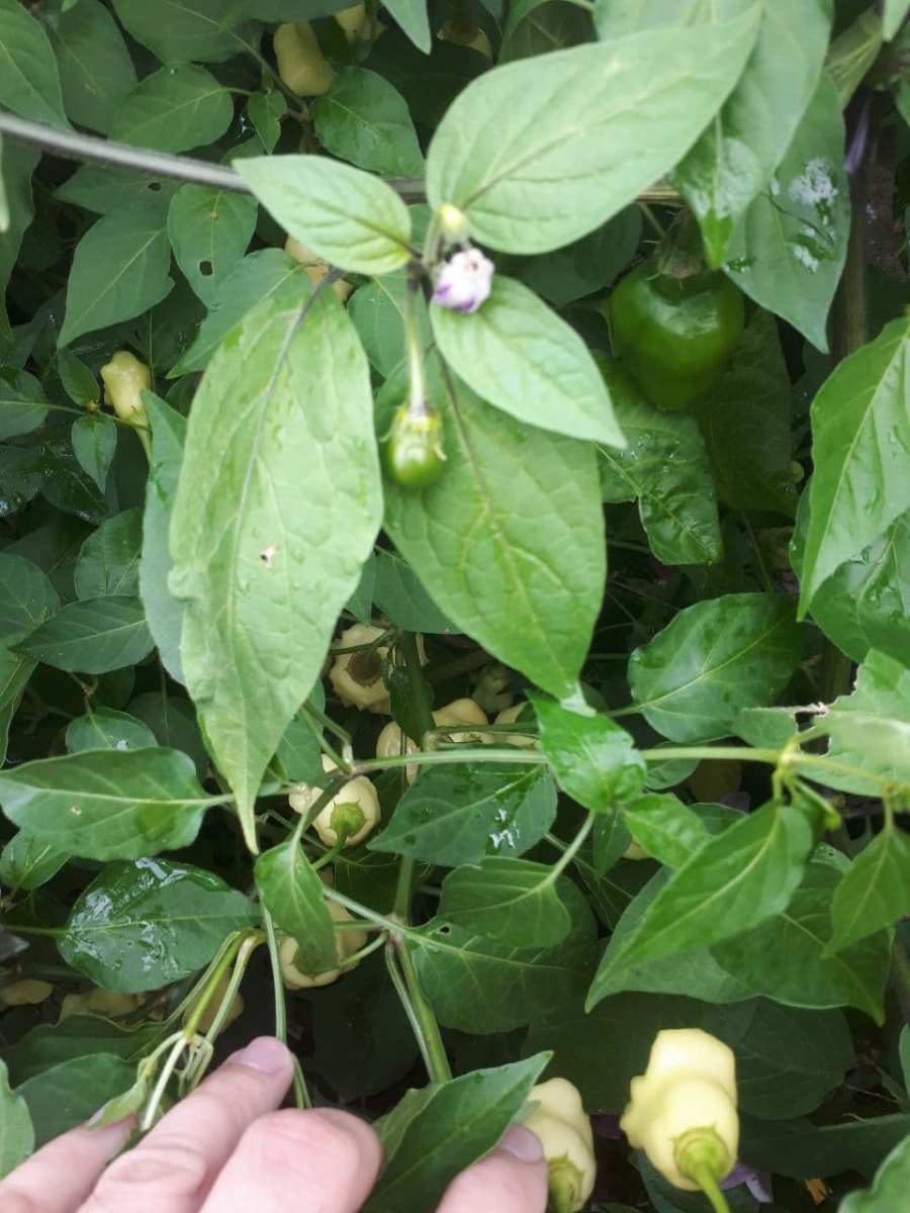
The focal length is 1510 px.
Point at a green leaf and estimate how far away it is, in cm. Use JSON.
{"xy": [272, 524], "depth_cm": 29.6}
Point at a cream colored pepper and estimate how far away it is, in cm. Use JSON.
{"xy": [686, 1108], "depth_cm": 32.8}
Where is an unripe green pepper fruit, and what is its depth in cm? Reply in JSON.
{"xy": [674, 332], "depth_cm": 34.0}
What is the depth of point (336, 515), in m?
0.29
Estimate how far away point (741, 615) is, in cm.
37.4
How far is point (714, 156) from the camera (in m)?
0.29
